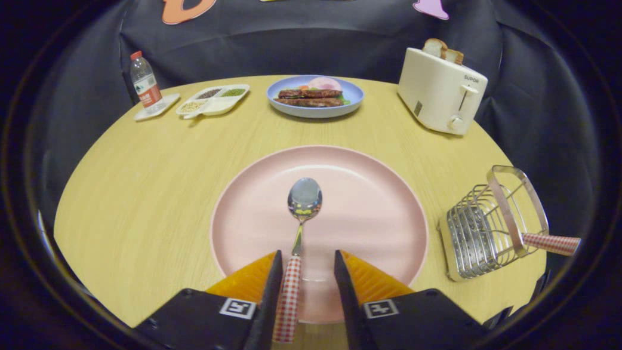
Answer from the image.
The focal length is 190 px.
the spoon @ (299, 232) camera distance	16.6 cm
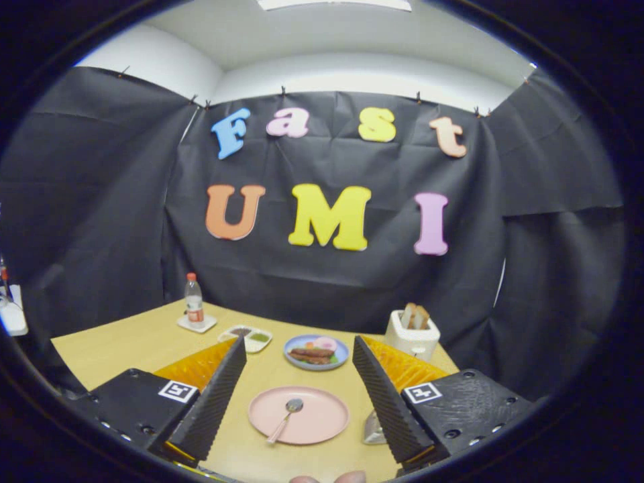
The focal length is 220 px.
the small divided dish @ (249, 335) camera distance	61.6 cm
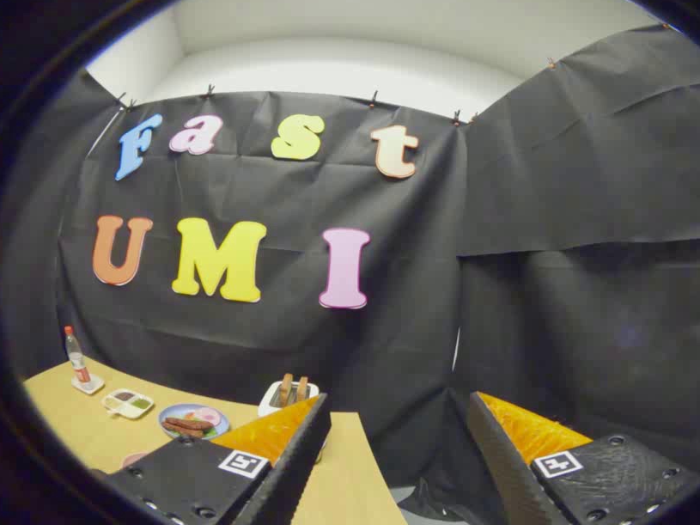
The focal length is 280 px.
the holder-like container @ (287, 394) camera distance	54.0 cm
